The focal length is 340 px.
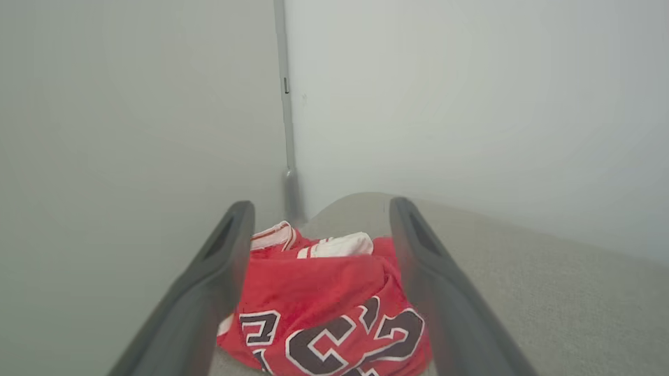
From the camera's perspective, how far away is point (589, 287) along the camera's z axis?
363 mm

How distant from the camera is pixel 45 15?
38.7 cm

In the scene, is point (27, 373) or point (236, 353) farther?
point (27, 373)

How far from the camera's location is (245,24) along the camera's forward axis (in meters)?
0.643

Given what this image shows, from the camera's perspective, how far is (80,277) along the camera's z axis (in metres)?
0.498

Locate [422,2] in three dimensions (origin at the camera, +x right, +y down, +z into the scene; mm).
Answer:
(151, -320, 575)

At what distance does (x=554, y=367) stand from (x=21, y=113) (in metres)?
0.620

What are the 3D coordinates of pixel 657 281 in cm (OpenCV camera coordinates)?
(37.1, 10.8, 37.2)

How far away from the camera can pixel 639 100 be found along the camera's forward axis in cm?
47.6

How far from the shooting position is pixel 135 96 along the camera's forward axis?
0.504 m

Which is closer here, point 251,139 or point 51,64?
point 51,64

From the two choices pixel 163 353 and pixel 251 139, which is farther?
pixel 251 139

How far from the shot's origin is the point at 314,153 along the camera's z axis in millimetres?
849

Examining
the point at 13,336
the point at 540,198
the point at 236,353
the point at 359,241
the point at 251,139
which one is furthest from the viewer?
the point at 251,139

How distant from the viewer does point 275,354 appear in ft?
0.821

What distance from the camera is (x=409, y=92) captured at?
2.148 feet

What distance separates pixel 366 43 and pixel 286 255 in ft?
1.563

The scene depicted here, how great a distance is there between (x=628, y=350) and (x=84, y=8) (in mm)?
704

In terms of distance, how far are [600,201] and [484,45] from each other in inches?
12.91

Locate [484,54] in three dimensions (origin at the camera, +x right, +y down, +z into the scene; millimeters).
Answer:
(250, -224, 559)

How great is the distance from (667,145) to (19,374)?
98.8 centimetres

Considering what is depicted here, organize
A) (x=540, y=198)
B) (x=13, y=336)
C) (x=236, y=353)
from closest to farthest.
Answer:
1. (x=236, y=353)
2. (x=13, y=336)
3. (x=540, y=198)

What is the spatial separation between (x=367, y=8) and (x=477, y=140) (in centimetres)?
32.0
